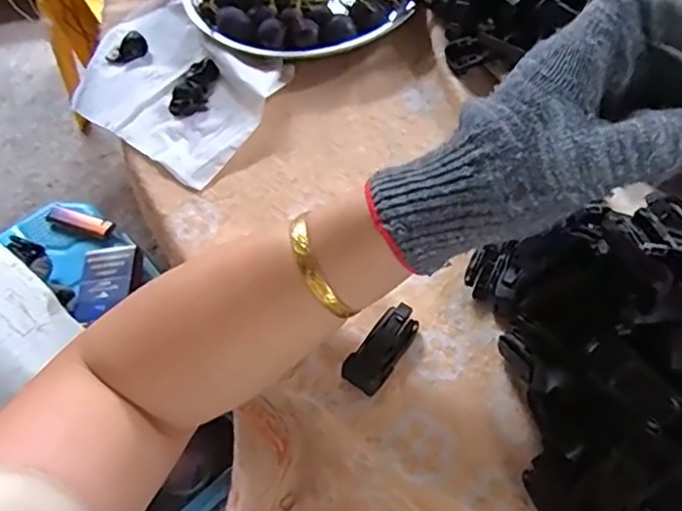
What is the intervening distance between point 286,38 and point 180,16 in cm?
11.2

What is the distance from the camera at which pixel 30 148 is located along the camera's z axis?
162.7 centimetres

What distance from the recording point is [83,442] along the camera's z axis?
29.7cm

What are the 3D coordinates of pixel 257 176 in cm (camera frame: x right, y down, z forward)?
(-5.3, -5.3, 40.6)

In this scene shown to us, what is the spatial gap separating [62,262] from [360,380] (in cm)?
51.7

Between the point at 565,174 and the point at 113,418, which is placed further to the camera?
the point at 113,418

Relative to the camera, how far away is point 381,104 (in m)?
0.42

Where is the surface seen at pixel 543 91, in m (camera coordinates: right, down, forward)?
(0.077, -0.062, 0.224)

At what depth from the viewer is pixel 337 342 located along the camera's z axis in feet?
1.11

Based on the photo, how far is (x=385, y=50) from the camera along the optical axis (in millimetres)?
443

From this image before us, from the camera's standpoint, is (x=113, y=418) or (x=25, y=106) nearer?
(x=113, y=418)

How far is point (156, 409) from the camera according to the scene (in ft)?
1.01

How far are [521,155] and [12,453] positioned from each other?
25.0 cm

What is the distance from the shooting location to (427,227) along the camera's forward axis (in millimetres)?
251

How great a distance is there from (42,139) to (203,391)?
60.79 inches

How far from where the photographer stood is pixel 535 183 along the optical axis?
0.738 ft

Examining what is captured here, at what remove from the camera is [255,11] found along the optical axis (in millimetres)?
459

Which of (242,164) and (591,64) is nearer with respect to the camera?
(591,64)

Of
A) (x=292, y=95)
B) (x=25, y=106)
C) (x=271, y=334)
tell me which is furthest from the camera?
(x=25, y=106)

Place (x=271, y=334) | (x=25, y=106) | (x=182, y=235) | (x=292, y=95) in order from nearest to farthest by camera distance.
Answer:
(x=271, y=334) → (x=182, y=235) → (x=292, y=95) → (x=25, y=106)

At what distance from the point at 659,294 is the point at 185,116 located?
32.6cm

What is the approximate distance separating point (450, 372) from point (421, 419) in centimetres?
2.8

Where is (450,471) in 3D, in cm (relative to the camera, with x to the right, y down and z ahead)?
(5.4, 10.3, 30.2)
